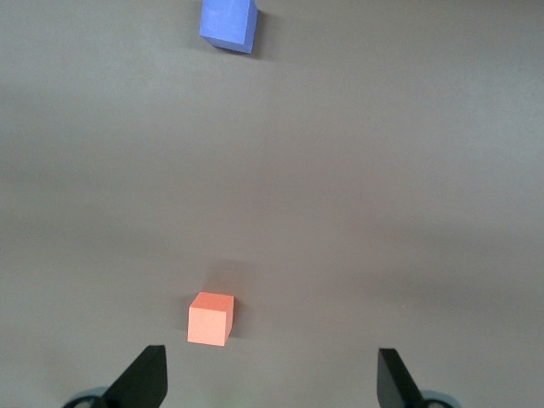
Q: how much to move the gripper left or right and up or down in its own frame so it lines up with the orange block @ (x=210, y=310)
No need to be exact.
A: left: 13 cm and down: 12 cm
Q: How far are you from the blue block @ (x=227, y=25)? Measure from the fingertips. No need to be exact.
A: 44 cm
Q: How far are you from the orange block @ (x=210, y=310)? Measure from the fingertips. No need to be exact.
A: 43 cm
